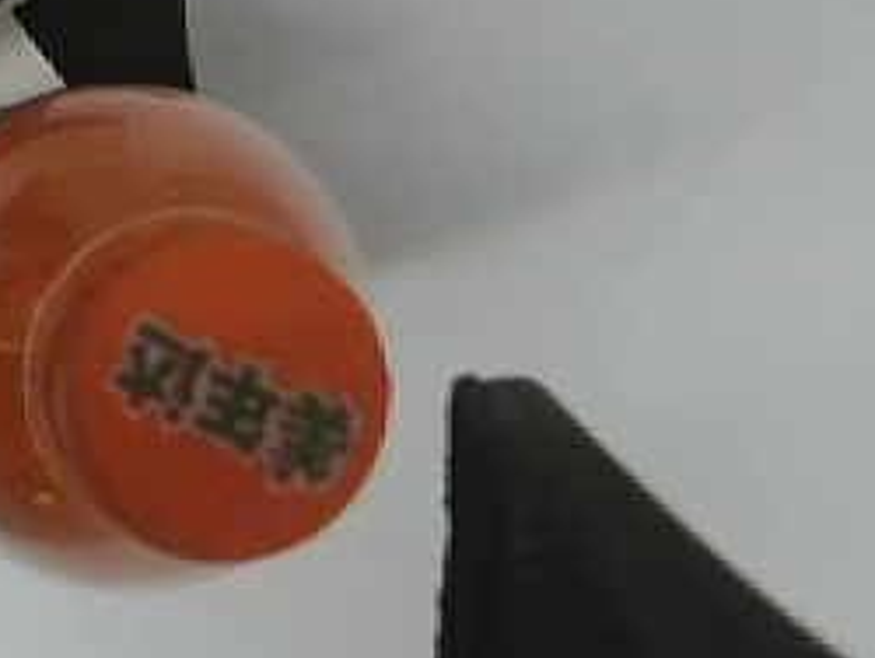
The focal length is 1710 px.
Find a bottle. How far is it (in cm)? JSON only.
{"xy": [120, 327], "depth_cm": 14.7}
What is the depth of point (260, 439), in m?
0.148
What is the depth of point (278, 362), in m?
0.149
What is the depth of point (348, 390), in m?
0.150
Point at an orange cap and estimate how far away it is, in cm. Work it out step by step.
Position in the image: (215, 372)
Edge pixels: (66, 316), (369, 468)
Apparent span = √((369 - 66)² + (468 - 316)²) = 339 px
Actual span ≈ 3.0 cm
Depth = focal length · actual span / apparent span = 1710 · 3.0 / 339 = 15.1 cm
